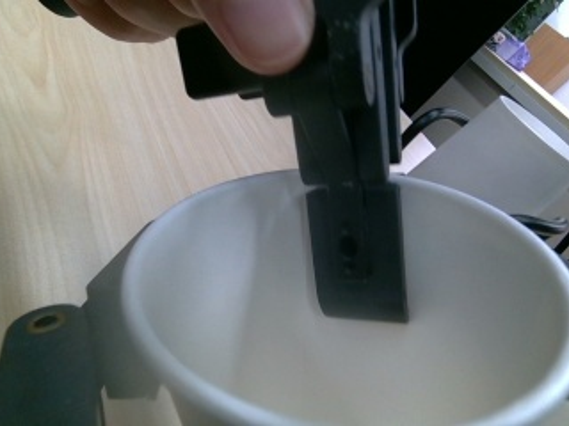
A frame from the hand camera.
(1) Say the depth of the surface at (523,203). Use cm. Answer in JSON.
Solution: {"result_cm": 17.5}
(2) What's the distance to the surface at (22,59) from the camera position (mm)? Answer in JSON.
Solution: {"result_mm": 255}
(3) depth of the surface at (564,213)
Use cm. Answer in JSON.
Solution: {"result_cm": 135.5}
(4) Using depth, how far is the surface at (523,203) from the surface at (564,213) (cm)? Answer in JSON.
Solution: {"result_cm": 147.9}
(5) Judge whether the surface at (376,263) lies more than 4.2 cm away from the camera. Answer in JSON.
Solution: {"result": true}
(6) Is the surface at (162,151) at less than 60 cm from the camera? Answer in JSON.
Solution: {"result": true}
